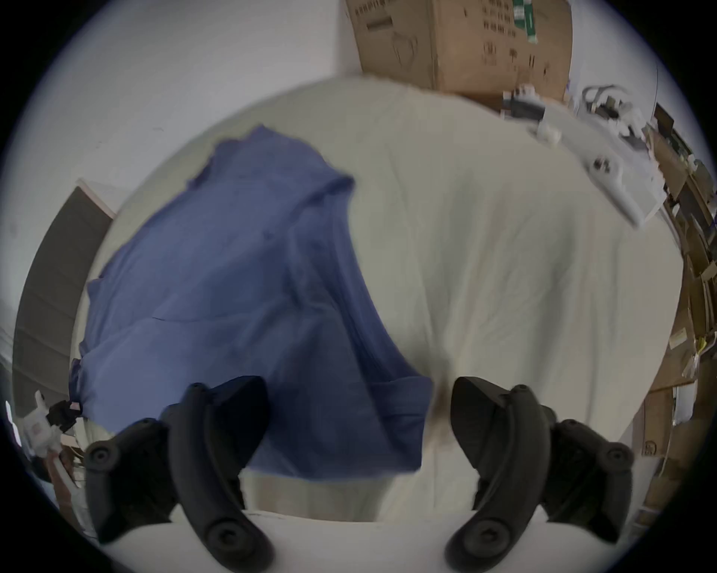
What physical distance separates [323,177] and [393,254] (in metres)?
0.09

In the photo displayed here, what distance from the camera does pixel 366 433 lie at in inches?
2.73

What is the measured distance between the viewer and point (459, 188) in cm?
15.7

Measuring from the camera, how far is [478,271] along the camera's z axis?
121mm

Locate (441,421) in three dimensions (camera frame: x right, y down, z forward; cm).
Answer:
(3.8, 6.2, 8.0)

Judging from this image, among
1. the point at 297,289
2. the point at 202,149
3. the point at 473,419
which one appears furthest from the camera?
the point at 202,149

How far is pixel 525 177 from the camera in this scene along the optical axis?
0.511ft

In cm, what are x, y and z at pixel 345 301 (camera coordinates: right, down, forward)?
(-0.7, 0.8, 11.6)

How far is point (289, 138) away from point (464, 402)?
1.176 ft

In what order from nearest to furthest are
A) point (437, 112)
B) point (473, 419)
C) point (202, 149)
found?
point (473, 419) → point (437, 112) → point (202, 149)

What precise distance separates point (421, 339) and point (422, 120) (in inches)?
11.64

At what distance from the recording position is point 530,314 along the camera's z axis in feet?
0.34

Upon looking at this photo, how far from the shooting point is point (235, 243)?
130 mm

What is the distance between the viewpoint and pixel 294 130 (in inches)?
10.95

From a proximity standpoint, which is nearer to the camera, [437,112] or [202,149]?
[437,112]

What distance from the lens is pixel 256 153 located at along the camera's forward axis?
9.86 inches

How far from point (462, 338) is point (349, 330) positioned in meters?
0.06

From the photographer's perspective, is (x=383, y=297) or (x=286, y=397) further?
(x=383, y=297)

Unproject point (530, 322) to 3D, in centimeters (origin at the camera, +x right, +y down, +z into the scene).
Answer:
(10.4, 2.1, 10.0)

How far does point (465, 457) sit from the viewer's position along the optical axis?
7.6cm

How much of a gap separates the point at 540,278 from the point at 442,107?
33.6 centimetres

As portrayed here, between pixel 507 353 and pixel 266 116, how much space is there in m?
0.61

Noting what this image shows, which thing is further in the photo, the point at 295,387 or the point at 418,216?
the point at 418,216
